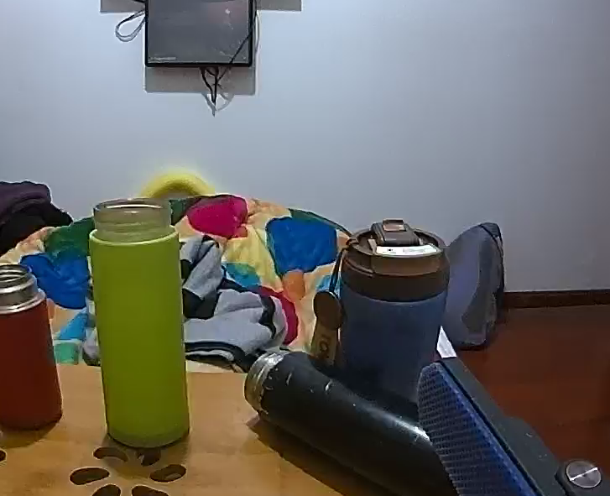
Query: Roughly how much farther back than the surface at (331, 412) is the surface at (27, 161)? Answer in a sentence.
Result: From the camera, the surface at (27, 161) is more distant than the surface at (331, 412) by 5.0 ft.
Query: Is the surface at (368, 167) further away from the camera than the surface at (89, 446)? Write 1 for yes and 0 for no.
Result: 1
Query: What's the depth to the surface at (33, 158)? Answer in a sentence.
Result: Along the camera's viewing axis, the surface at (33, 158) is 6.1 ft out.
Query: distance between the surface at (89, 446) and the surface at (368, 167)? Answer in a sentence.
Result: The Euclidean distance from the surface at (89, 446) to the surface at (368, 167) measures 5.8 ft.
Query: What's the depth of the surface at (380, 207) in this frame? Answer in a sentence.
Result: The surface at (380, 207) appears at a camera distance of 6.8 ft.
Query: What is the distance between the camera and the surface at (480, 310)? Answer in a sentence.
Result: From the viewpoint of this photo, the surface at (480, 310) is 6.2 ft away.
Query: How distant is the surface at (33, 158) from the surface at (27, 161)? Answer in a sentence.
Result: From the surface at (27, 161) to the surface at (33, 158) it is 0.1 ft.
